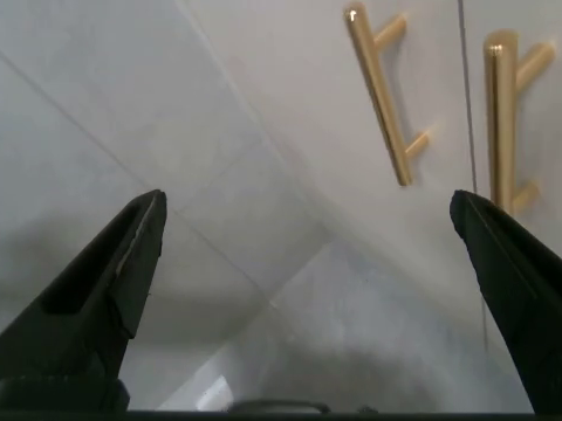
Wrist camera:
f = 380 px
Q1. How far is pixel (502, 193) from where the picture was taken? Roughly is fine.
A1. 21 cm or so.

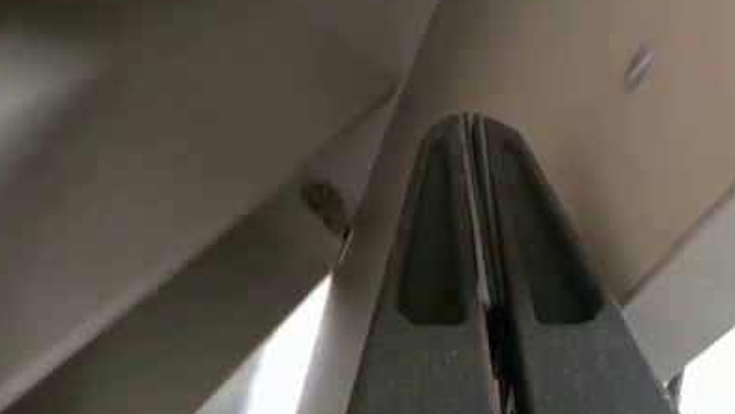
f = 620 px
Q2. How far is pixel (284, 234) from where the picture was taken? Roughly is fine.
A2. 67 cm or so.

